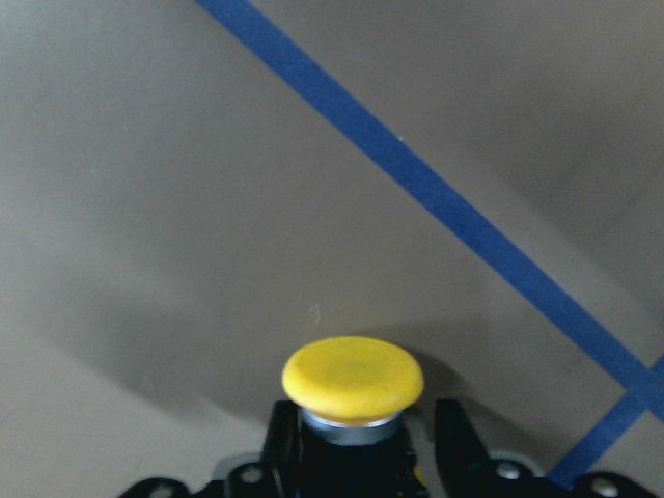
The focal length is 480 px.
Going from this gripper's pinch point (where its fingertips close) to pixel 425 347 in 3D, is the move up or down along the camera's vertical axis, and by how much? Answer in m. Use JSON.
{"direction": "up", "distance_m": 0.026}

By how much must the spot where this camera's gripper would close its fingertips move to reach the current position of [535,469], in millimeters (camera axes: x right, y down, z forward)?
(57, 18, 5)

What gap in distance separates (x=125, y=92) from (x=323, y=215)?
0.07 meters

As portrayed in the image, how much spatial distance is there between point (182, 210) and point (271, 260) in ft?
0.10

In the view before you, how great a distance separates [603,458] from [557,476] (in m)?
0.02

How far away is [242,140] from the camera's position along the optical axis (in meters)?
0.14

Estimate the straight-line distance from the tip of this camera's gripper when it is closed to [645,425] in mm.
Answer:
95

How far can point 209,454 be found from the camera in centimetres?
16.0

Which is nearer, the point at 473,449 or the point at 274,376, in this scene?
the point at 473,449

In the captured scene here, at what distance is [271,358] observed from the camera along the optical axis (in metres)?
0.16

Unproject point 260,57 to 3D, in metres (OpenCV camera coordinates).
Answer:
(-0.022, -0.056, 0.141)

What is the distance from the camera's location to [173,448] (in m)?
0.16

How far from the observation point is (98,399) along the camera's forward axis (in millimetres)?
156

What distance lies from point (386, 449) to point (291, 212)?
7.4cm

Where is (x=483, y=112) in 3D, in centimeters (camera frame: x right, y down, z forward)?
(4.5, -4.1, 14.6)

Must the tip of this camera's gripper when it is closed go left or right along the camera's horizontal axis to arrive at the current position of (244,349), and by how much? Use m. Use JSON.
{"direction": "left", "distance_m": 0.042}

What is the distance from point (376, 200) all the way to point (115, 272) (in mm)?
84

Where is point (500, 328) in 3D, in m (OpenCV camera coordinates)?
(0.054, 0.026, 0.157)

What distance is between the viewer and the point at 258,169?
14.6 centimetres

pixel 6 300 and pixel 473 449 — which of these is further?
pixel 6 300

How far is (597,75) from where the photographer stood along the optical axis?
0.15m

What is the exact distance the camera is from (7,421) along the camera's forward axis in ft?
0.51

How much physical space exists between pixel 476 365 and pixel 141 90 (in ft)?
0.45

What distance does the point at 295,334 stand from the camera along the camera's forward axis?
0.15 m

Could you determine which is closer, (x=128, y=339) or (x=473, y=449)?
(x=473, y=449)
